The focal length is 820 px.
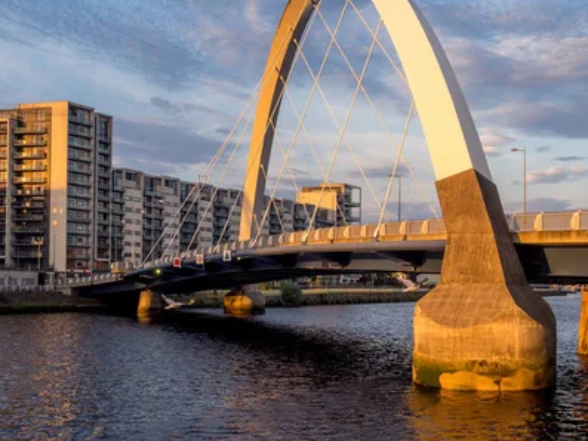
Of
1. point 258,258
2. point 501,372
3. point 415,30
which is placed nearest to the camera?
point 501,372

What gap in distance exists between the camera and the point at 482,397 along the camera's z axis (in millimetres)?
35494

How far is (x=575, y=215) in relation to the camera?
36.9m

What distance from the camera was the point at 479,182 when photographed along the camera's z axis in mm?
38371

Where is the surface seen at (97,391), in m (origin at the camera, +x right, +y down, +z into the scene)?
(-9.47, 8.22, 39.85)

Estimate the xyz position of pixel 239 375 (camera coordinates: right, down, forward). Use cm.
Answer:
(-305, 862, 4599)

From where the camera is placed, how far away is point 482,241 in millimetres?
37909

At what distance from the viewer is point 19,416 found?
108 feet

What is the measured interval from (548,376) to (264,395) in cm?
1305

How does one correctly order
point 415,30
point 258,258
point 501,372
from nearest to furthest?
point 501,372
point 415,30
point 258,258

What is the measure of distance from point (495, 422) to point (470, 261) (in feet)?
31.2

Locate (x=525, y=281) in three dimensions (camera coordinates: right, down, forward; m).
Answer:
(11.00, 2.92, 38.88)

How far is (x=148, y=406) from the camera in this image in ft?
116

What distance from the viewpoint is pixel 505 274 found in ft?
122

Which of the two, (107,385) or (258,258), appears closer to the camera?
(107,385)

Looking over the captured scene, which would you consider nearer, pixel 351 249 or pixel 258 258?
pixel 351 249

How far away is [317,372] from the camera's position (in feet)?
156

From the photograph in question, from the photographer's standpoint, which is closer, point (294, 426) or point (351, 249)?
point (294, 426)

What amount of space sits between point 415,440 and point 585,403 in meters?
10.8

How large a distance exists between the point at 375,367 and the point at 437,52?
18.9m

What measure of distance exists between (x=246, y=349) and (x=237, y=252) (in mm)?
11700

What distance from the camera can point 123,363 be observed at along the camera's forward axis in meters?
51.4

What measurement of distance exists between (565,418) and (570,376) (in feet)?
39.6
